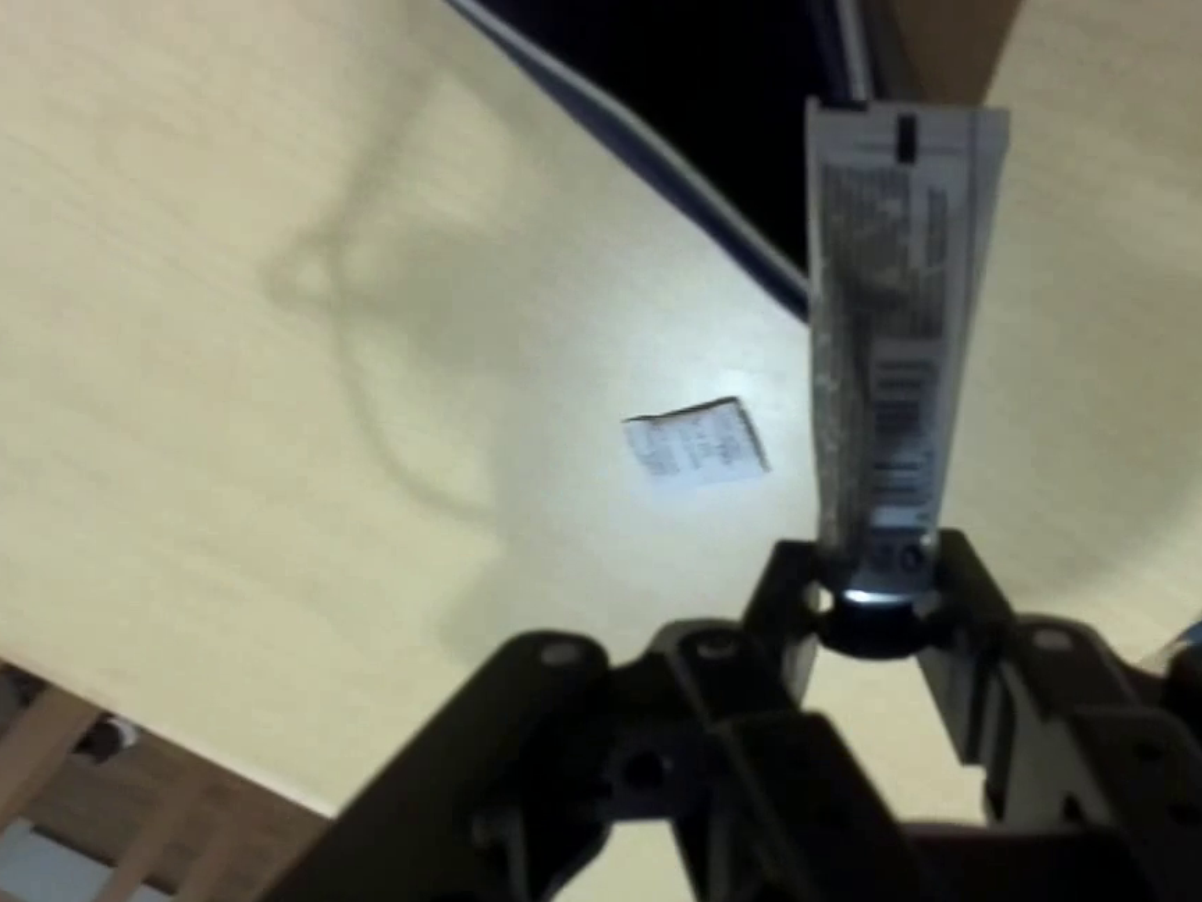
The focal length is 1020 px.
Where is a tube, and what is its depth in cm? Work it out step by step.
Position in the image: (891, 320)
Edges: (889, 603), (908, 104)
Apparent span = sqrt((908 - 889)^2 + (603 - 104)^2) = 499 px
Physical span ≈ 7.3 cm
Distance from the camera = focal length * physical span / apparent span = 1020 * 7.3 / 499 = 14.9 cm
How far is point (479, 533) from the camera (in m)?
0.449
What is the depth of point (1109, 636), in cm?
39.7
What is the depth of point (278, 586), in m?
0.500
